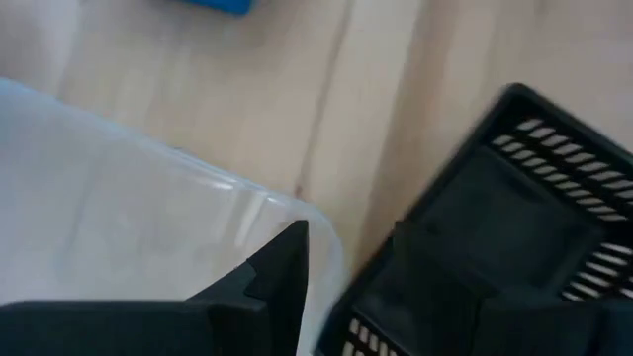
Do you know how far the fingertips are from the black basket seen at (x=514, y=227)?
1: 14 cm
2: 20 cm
1
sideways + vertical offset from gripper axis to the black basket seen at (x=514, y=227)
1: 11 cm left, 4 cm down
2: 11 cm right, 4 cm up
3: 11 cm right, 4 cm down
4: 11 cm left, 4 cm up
3
